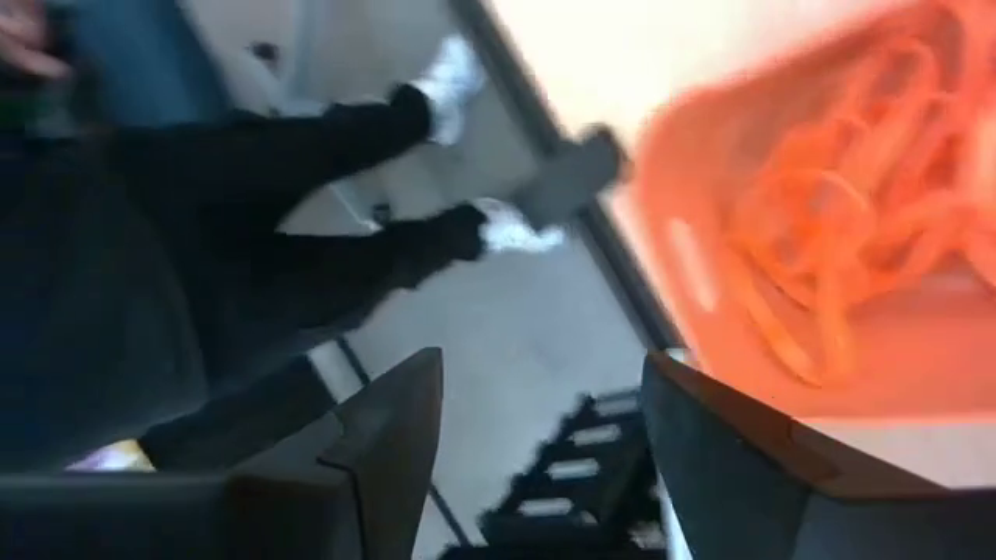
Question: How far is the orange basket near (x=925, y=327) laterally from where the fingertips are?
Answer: 120 mm to the right

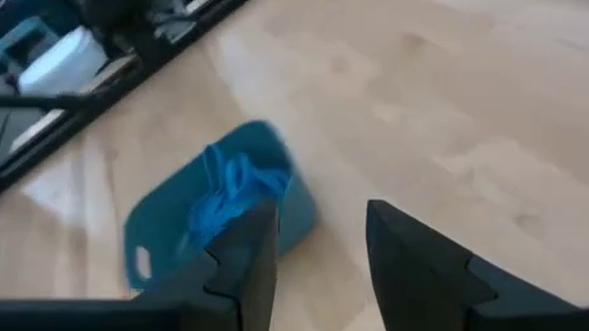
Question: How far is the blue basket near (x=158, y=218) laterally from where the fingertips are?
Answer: 126 mm to the left

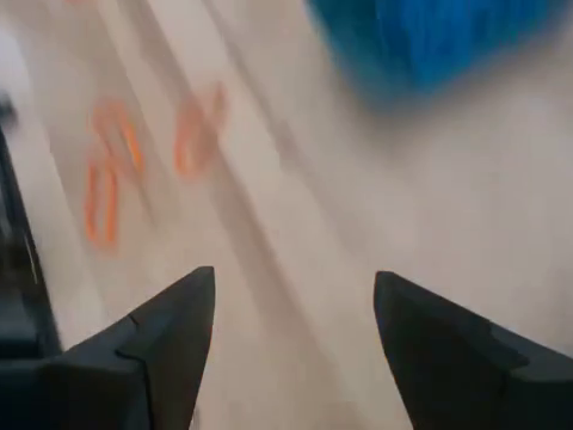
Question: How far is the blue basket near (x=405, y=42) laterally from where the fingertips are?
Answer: 77 mm to the right

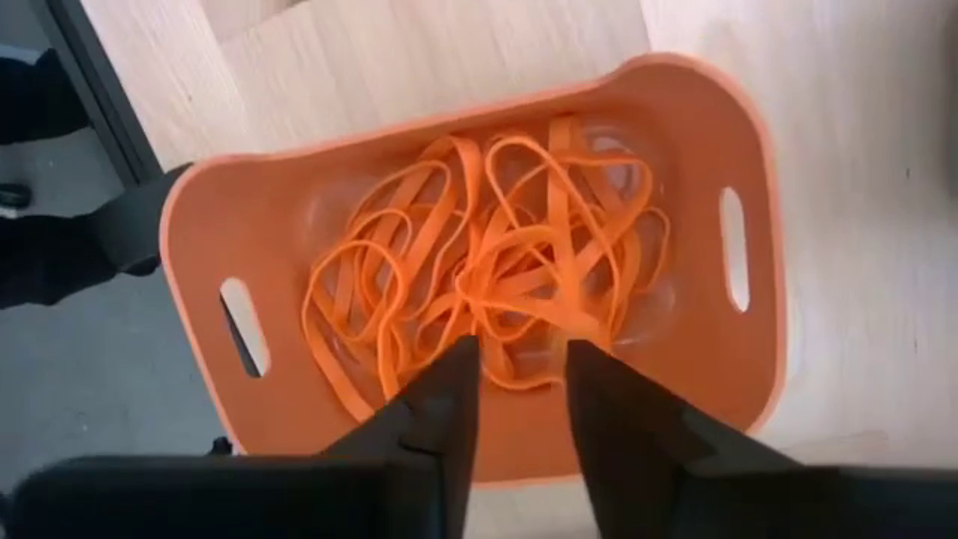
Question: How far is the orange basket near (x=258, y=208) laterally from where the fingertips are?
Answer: 82 mm to the left

